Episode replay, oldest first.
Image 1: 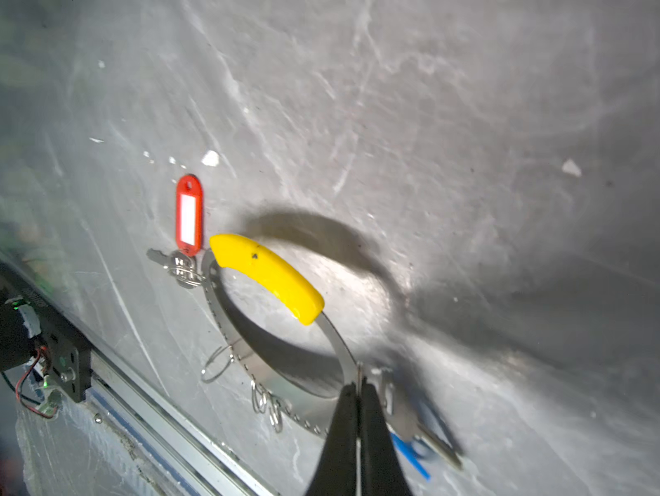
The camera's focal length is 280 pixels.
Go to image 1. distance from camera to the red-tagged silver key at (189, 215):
0.186 m
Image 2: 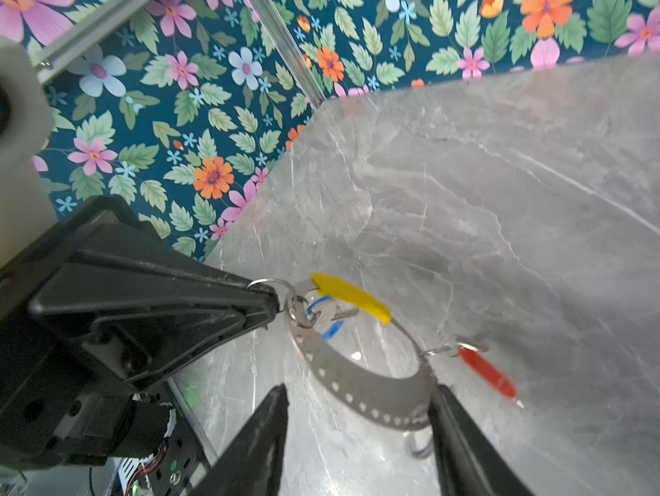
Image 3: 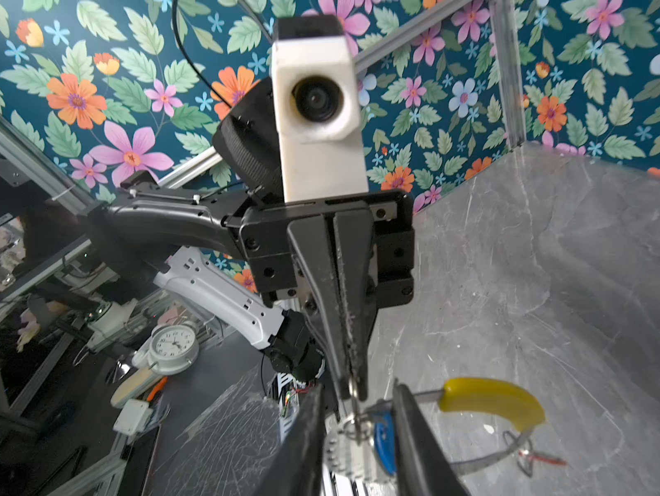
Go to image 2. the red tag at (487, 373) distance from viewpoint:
0.255 m
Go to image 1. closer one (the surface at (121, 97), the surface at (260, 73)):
the surface at (260, 73)
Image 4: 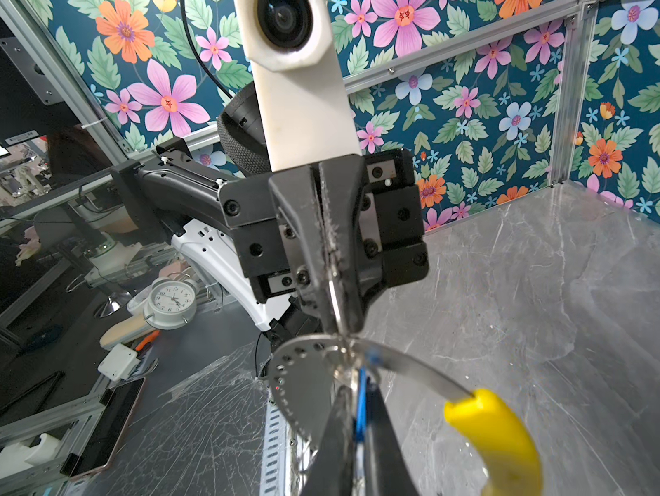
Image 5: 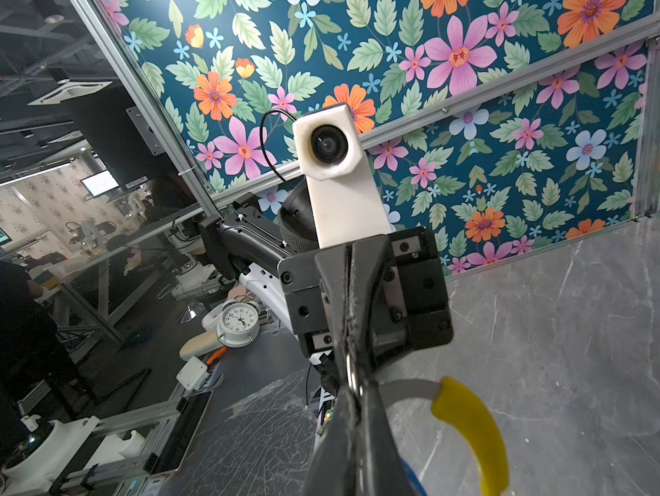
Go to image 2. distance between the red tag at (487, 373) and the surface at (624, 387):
0.100 m
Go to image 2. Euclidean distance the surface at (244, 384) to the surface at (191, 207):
0.465 m
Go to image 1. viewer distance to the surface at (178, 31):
0.165 m
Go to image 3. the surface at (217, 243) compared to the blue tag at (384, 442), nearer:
the blue tag at (384, 442)
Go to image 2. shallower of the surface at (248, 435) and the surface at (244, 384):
the surface at (248, 435)
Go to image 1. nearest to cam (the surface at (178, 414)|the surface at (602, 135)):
the surface at (602, 135)
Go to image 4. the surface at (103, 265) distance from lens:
1.144 m
